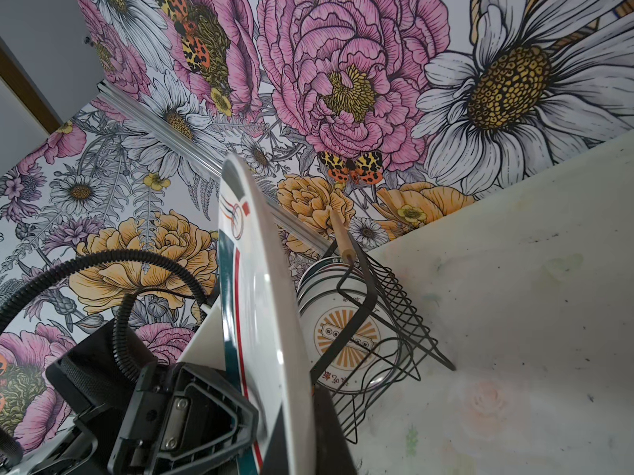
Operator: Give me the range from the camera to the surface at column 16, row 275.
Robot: about 61.8 centimeters
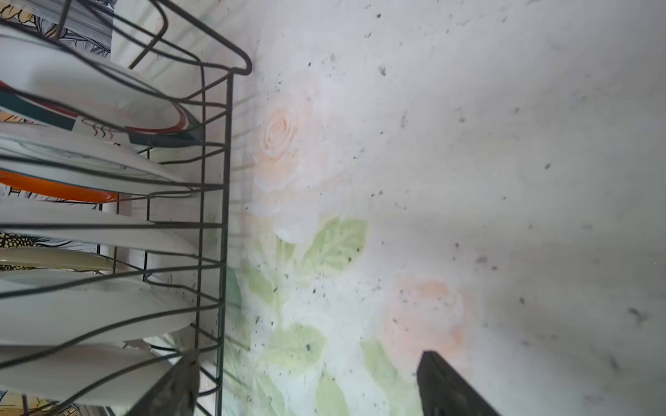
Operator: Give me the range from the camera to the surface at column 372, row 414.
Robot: about 14.5 centimeters
